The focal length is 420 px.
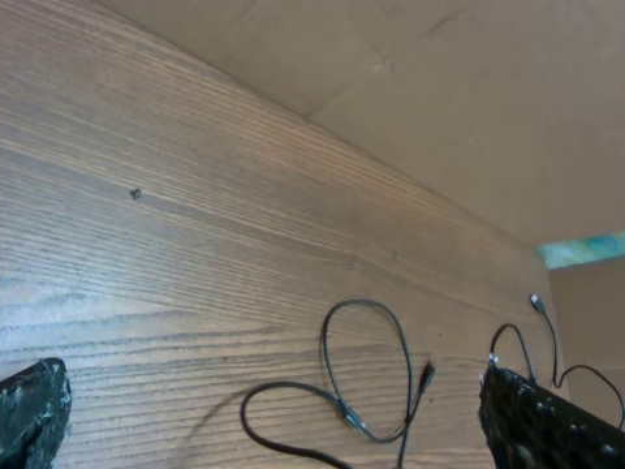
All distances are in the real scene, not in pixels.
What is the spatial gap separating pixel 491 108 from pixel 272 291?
336mm

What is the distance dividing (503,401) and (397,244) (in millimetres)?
512

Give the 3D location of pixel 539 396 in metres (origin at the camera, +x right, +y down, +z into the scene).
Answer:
(0.042, 0.030, 0.080)

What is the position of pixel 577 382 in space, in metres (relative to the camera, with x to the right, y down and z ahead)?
(0.534, 0.299, 0.888)

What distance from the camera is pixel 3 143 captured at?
28.4 centimetres

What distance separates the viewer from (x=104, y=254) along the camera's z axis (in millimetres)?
315

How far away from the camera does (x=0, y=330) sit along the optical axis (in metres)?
0.26

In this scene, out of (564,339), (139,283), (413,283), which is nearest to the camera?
(139,283)

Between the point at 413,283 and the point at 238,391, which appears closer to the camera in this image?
the point at 238,391

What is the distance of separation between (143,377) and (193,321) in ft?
0.20

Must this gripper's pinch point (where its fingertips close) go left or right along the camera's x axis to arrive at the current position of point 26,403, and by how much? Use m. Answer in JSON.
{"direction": "left", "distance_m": 0.046}

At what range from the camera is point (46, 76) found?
316mm

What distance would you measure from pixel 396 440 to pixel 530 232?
1.826 ft

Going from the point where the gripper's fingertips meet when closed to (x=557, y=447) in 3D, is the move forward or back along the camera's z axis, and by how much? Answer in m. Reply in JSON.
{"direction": "back", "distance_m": 0.021}

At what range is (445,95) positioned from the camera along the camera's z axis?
1.615 feet

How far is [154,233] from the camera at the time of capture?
0.35 m

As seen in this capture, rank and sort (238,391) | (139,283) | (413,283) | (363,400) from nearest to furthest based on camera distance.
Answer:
(139,283) < (238,391) < (363,400) < (413,283)

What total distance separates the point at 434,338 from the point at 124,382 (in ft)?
1.40

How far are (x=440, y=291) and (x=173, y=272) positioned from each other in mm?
424

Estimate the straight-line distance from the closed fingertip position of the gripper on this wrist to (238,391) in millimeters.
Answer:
297

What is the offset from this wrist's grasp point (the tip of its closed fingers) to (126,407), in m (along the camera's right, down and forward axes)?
(-0.128, 0.092, 0.204)

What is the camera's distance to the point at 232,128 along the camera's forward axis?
0.44m

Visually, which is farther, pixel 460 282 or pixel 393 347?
pixel 460 282

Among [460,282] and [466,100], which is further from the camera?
[460,282]

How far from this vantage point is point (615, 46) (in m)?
0.43

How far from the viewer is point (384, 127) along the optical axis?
0.54 meters

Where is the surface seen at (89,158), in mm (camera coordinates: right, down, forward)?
(-178, -61, 325)
